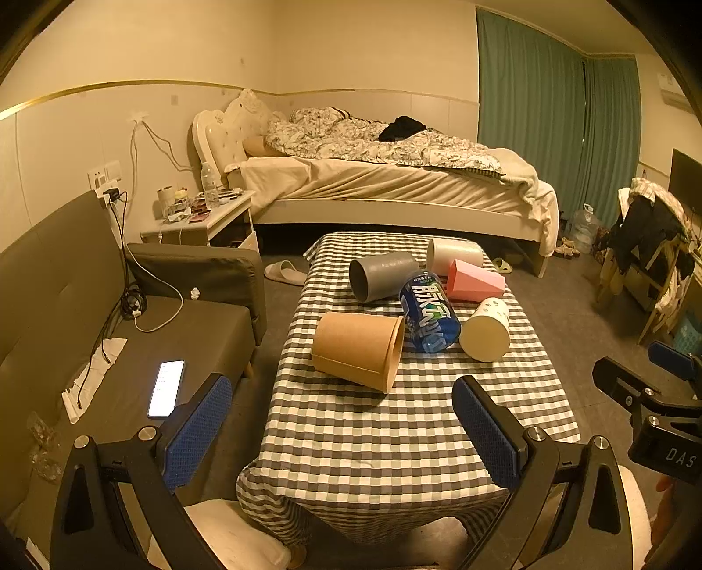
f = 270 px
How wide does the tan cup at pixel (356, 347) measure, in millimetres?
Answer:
74
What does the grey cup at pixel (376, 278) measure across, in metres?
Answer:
0.067
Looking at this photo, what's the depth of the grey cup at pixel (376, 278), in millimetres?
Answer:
401
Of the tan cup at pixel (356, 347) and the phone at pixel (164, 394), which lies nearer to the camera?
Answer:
tan cup
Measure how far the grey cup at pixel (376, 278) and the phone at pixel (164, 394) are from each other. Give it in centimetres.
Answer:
52.7
